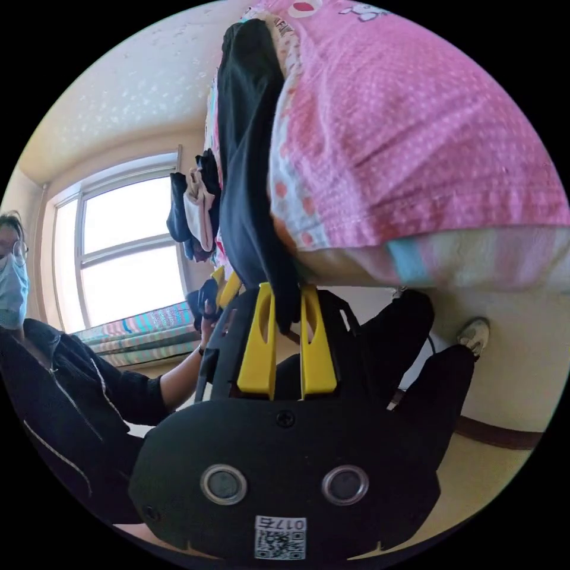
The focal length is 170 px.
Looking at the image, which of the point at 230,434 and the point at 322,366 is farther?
the point at 322,366

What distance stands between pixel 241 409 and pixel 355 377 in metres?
0.05

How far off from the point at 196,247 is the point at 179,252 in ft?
2.15

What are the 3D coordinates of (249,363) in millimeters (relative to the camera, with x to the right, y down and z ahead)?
(-15, 30, 68)

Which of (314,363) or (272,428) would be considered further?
(314,363)

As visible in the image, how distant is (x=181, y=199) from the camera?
0.45 meters

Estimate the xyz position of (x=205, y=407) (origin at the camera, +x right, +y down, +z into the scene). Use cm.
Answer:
(-2.7, 3.9, 4.7)

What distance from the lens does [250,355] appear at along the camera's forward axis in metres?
0.07

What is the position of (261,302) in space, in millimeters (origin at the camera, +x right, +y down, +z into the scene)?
(-13, 5, 98)

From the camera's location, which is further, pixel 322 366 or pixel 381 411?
pixel 322 366

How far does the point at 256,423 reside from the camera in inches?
1.72

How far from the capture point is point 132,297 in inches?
43.41

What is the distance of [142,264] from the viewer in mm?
1113

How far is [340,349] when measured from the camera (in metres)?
0.07

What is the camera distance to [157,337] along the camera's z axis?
3.488 ft

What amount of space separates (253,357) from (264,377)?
0.01 metres

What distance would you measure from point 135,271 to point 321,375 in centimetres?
166.2

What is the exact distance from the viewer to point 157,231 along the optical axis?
1130 millimetres

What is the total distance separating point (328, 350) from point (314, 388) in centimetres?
2.0

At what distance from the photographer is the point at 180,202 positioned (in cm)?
46.1
